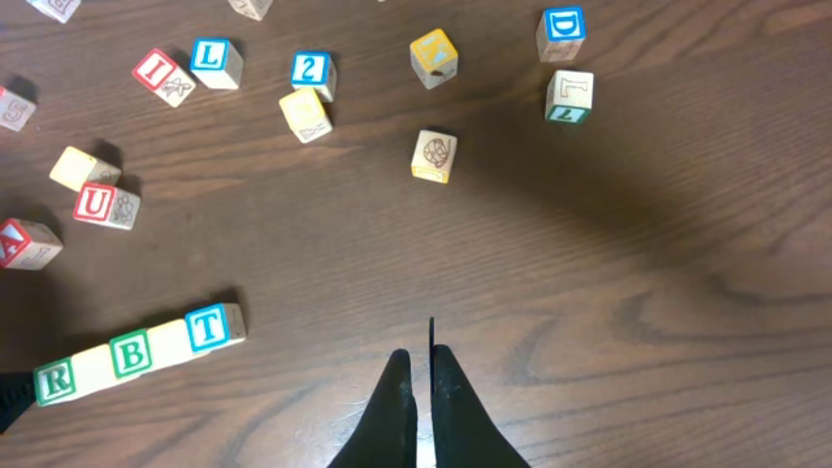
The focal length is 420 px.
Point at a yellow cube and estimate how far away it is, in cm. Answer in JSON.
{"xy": [302, 105], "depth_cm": 34.0}
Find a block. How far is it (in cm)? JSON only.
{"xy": [434, 57], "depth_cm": 34.4}
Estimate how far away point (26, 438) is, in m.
0.34
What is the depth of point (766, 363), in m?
0.32
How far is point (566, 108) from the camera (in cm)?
33.8
